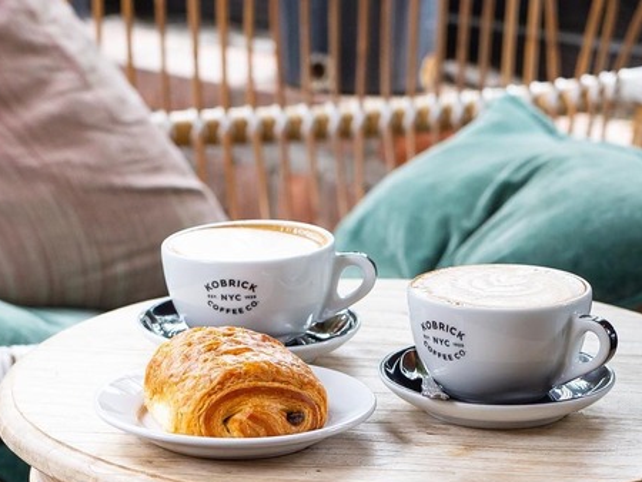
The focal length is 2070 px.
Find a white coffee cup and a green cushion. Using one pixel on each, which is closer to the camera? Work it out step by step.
White coffee cup: at (261, 274), depth ~ 137.7 cm
Green cushion: at (547, 210), depth ~ 189.9 cm
Compare the depths: 137.7 < 189.9
Answer: white coffee cup
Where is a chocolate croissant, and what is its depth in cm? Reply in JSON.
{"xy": [231, 385], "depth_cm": 124.3}
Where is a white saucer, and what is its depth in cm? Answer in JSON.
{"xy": [201, 447], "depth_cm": 122.6}
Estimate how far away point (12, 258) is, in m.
2.055
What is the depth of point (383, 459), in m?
1.254
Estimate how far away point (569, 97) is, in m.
2.549
